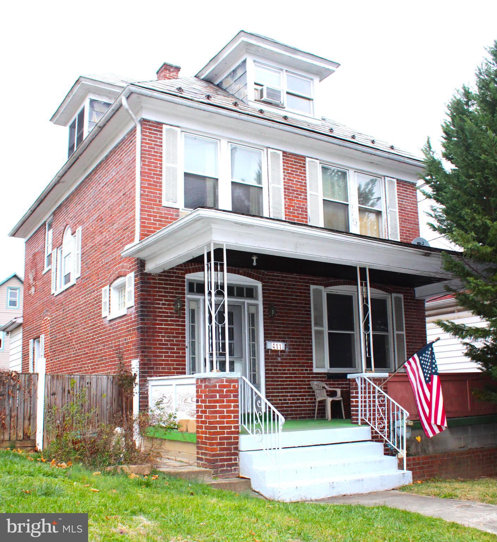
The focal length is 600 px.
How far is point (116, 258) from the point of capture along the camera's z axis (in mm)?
11398

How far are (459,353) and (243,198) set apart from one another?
29.2 feet

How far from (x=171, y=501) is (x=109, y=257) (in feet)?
21.2

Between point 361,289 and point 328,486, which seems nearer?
point 328,486

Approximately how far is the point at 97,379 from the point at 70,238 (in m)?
5.32

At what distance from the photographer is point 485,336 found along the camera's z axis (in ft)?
31.3

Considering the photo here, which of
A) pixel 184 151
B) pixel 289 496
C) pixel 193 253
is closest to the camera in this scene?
pixel 289 496

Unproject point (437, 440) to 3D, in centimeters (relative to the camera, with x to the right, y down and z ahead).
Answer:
(315, 282, 995)

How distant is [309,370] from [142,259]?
417cm

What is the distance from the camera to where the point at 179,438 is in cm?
917

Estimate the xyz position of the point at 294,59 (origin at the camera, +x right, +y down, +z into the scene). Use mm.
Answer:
(1104, -5035, 14227)

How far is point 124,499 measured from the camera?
19.6ft

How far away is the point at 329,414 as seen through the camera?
443 inches

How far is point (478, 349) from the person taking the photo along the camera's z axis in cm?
1022

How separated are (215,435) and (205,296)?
7.07 feet

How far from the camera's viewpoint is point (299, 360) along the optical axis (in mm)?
12047

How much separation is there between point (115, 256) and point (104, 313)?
1.21m

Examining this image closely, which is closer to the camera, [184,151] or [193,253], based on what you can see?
[193,253]

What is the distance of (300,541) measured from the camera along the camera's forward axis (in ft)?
18.0

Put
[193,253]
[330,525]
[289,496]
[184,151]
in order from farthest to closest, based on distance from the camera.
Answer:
[184,151] > [193,253] > [289,496] > [330,525]

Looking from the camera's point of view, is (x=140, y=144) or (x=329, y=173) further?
(x=329, y=173)

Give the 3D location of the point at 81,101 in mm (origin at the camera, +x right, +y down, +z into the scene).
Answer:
(-4204, -4275, 15070)

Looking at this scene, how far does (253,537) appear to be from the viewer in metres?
5.38
